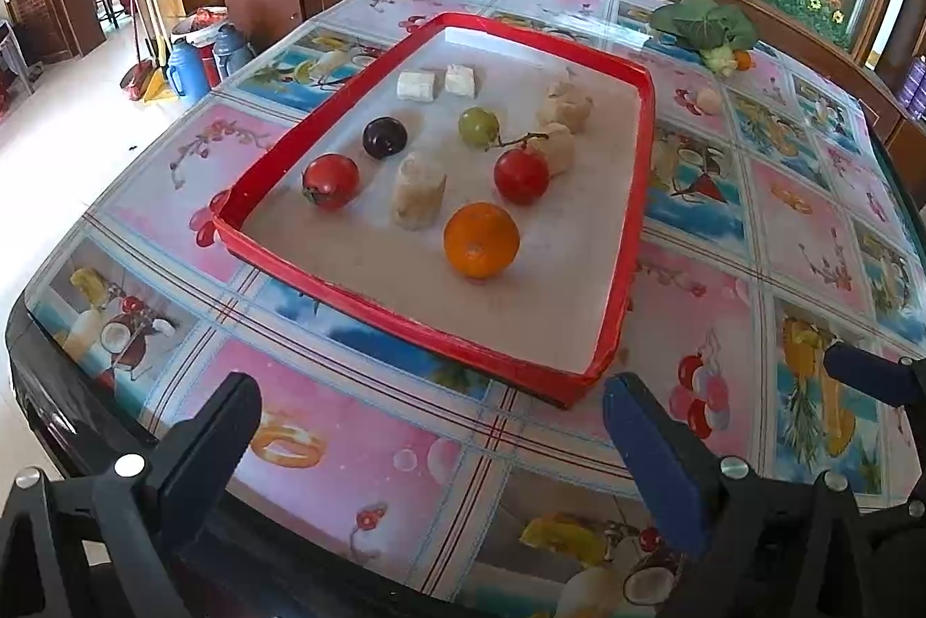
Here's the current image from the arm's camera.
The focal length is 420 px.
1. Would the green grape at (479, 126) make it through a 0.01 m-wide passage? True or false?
false
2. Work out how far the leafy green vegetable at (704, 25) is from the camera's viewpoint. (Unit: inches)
14.3 in
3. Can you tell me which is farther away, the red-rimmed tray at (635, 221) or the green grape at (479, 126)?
the green grape
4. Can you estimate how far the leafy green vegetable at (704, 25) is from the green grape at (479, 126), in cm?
36.3 cm
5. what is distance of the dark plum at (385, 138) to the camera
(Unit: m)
0.248 m
